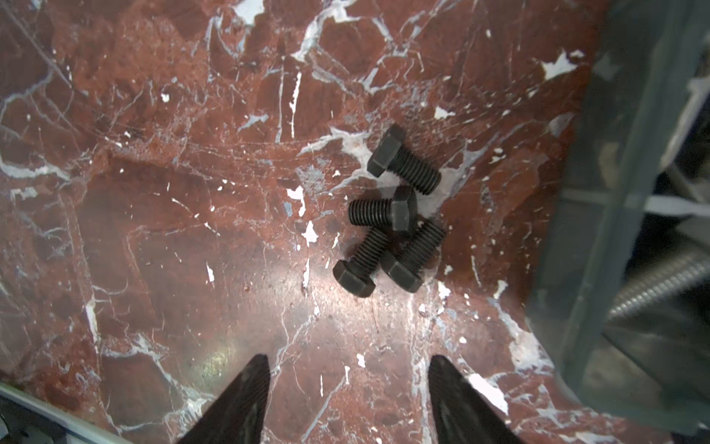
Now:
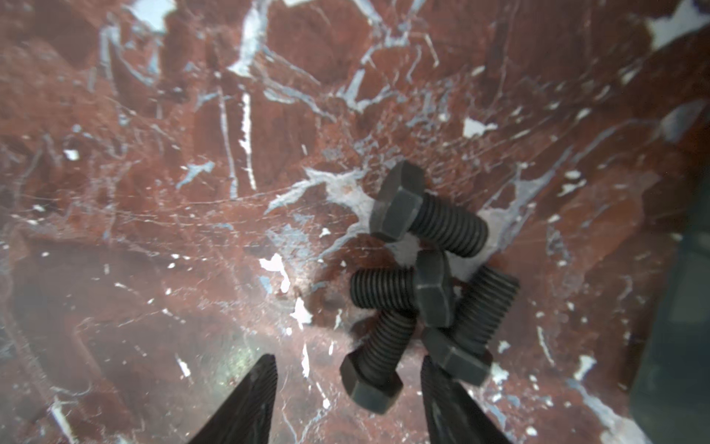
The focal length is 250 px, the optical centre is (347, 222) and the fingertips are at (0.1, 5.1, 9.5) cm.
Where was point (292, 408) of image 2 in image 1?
[289, 313]
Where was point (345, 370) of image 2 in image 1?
[337, 267]
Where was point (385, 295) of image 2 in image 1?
[371, 217]
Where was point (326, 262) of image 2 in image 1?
[334, 195]
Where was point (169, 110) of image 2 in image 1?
[245, 76]
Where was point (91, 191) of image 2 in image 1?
[172, 126]
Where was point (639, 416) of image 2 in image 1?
[535, 329]
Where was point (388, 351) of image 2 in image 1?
[369, 255]
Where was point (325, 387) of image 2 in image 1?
[318, 296]
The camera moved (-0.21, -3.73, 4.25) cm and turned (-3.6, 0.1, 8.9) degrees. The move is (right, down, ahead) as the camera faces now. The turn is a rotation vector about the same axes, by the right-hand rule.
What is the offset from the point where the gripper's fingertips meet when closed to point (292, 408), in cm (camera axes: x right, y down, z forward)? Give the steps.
In image 1: (289, 313)
Lens distortion: small
Without the rotation = (289, 313) rotated by (3.6, -0.1, -8.9) degrees = (303, 303)
Disparity in y = 303 - 408 = -105 px
Pixels from centre = 303 - 222 = 81 px
Depth = (focal length × move down - pixels from centre × move ahead) / disparity = (250 × (-3.73) - 81 × 4.25) / (-105) = (-932.5 - 344.25) / (-105) = -1276.75 / (-105) = 12.2 cm
Right of the camera ≈ -2.7 cm
Down from the camera ≈ 8.5 cm
Offset = (right, down, depth) - fingertips = (-2.7, 8.5, 12.2) - (0.1, 5.1, 9.5) = (-2.8, 3.4, 2.7) cm
Between the fingers? no
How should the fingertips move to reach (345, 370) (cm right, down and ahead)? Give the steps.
In image 1: (337, 267)
Lens distortion: small
Without the rotation = (337, 267) rotated by (3.6, -0.1, -8.9) degrees = (342, 252)
Disparity in y = 252 - 370 = -118 px
Pixels from centre = 252 - 222 = 30 px
Depth = (focal length × move down - pixels from centre × move ahead) / disparity = (250 × (-3.73) - 30 × 4.25) / (-118) = (-932.5 - 127.5) / (-118) = -1060 / (-118) = 9.0 cm
Right of the camera ≈ -0.1 cm
Down from the camera ≈ 5.0 cm
Offset = (right, down, depth) - fingertips = (-0.1, 5.0, 9.0) - (0.1, 5.1, 9.5) = (-0.2, -0.1, -0.5) cm
Between the fingers? yes
